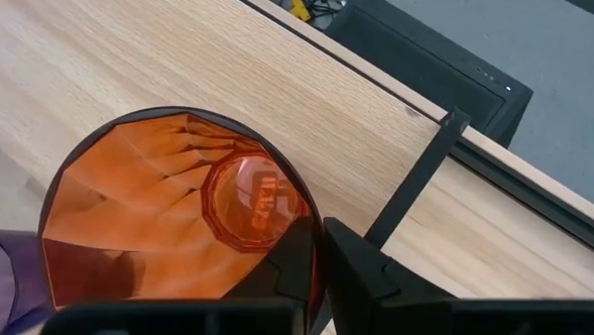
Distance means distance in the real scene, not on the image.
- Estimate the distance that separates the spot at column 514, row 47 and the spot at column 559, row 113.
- about 1.0 feet
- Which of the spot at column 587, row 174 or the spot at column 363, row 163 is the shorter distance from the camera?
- the spot at column 363, row 163
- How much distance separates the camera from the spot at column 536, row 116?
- about 4.0 feet
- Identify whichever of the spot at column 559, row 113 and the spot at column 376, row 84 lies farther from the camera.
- the spot at column 559, row 113
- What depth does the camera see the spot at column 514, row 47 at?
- about 4.2 feet
